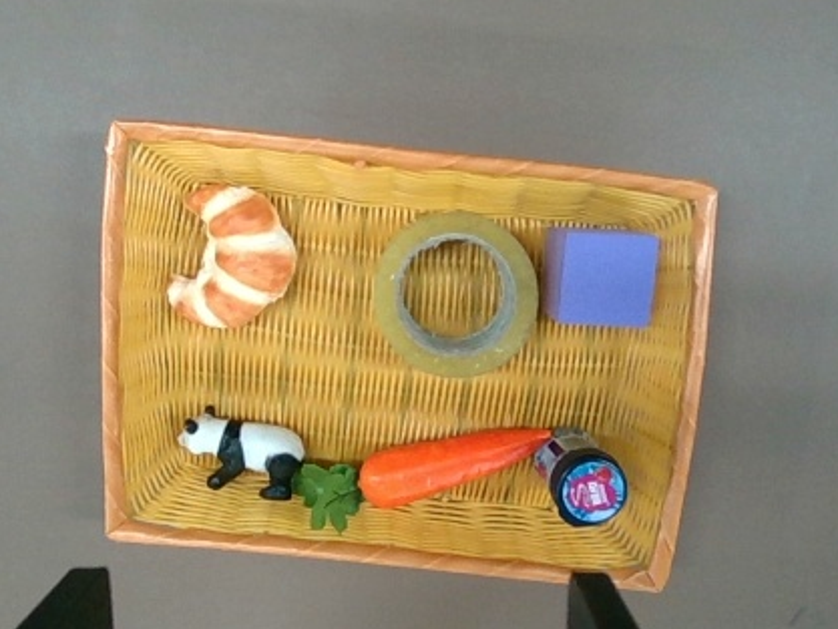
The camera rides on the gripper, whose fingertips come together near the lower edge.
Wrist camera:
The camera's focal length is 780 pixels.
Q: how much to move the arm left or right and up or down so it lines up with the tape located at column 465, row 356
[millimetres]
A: 62 millimeters to the right, then 8 millimeters up
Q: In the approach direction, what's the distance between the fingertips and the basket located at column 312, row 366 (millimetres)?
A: around 415 millimeters
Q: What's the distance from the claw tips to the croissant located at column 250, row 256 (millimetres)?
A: around 377 millimeters
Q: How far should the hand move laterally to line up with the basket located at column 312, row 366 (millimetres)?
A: 47 millimeters to the left
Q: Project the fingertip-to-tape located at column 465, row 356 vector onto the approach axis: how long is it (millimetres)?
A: around 366 millimeters
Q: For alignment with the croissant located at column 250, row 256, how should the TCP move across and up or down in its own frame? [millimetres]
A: 82 millimeters to the left, then 76 millimeters up
